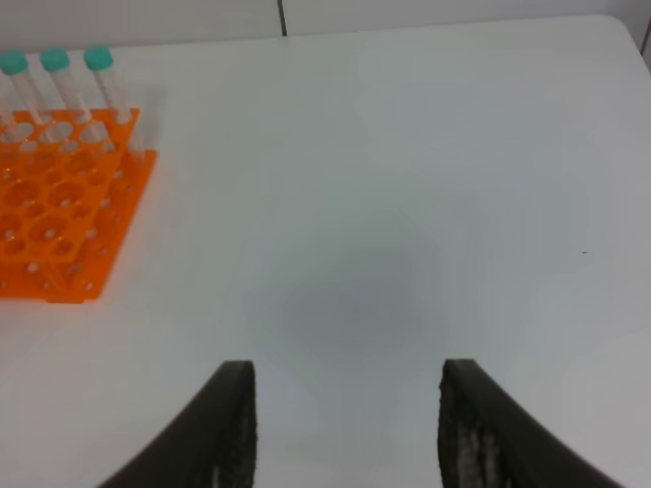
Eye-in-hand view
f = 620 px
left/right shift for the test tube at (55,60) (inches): left by 7.7
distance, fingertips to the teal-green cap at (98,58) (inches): 16.8
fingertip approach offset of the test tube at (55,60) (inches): 15.7
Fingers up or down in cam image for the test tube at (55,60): up
